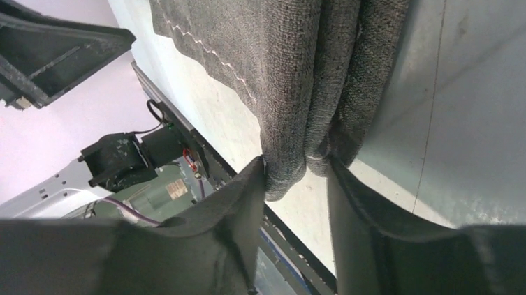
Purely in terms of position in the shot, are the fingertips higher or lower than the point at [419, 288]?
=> higher
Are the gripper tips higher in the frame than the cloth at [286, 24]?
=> no
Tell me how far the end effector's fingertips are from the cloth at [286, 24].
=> ~76 millimeters
